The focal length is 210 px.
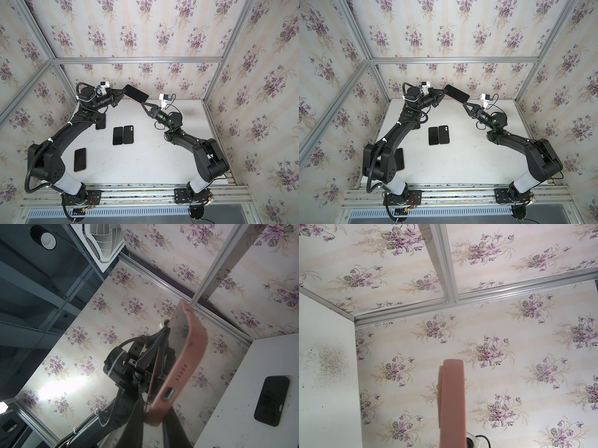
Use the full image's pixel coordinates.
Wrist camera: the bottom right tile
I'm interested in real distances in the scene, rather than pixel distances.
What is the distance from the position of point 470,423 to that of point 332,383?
0.477 m

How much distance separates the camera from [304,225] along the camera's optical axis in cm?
42.9

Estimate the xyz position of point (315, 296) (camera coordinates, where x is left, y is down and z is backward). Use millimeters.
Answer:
(390, -107, -621)

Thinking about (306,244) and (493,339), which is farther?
(493,339)

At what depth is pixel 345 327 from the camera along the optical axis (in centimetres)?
71.4

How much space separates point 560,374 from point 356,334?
32.03 inches

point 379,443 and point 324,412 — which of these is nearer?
point 324,412

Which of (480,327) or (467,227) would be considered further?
(480,327)

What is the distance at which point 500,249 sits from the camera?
1.987ft

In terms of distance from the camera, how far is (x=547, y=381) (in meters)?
0.750

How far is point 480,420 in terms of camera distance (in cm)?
74.7

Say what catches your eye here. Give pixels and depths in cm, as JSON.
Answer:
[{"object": "pink phone case", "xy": [451, 422], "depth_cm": 7.9}]

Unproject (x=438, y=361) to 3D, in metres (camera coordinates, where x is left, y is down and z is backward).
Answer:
(0.038, 0.094, -0.803)

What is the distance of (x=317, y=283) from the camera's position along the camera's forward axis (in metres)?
0.597

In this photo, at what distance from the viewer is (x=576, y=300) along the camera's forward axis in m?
0.794

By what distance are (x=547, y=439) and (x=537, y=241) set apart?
616 mm

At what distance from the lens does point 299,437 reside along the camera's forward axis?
449 mm

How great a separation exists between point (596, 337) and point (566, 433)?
13.75 inches
